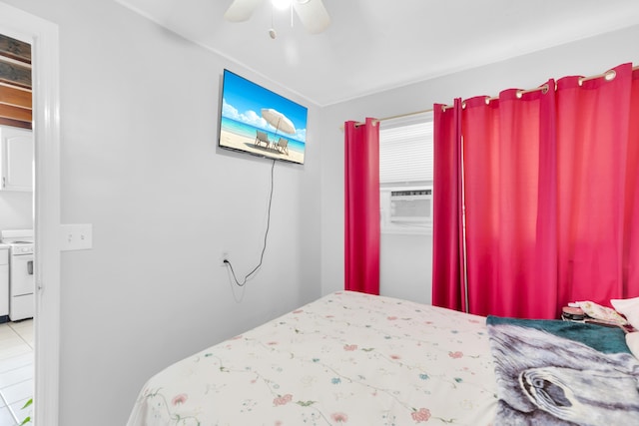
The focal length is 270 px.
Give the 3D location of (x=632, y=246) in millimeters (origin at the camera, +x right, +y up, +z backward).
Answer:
(1854, -201, -1624)

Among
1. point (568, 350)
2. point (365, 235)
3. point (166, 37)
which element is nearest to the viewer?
point (568, 350)

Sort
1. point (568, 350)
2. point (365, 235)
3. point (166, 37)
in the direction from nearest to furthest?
1. point (568, 350)
2. point (166, 37)
3. point (365, 235)

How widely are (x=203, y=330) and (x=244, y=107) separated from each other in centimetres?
168

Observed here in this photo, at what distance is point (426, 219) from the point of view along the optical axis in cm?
245

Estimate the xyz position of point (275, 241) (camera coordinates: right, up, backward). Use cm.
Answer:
(-41, -27, -252)

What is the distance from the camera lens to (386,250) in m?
2.64

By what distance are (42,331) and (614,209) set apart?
3.13 metres

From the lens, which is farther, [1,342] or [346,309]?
[1,342]

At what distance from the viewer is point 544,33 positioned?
5.88ft

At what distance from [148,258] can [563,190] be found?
105 inches

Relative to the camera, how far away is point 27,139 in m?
3.47

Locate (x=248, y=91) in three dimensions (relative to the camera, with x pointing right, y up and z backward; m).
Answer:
(-0.56, 0.95, -2.14)

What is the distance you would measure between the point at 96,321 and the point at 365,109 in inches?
105

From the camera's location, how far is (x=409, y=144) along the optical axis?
2.51m

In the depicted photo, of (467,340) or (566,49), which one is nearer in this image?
(467,340)

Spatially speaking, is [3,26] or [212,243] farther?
[212,243]

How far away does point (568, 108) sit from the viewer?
5.79 ft

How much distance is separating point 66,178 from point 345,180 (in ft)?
6.66

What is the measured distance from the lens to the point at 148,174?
166cm

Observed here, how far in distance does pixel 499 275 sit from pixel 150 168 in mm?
2483

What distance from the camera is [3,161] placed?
333 cm

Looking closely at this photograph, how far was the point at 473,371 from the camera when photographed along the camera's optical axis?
1.06m
